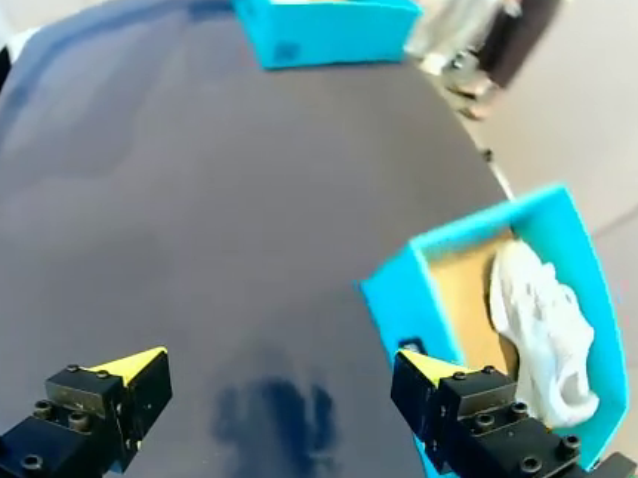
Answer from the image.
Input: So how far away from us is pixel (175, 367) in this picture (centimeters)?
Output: Approx. 30.1cm.
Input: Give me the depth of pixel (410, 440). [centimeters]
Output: Approx. 31.4cm.
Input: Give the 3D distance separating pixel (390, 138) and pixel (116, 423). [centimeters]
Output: Approx. 50.4cm.
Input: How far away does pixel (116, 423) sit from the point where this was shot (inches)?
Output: Approx. 2.4in.
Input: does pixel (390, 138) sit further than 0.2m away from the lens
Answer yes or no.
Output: Yes.
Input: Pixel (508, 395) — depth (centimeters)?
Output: Approx. 7.1cm.
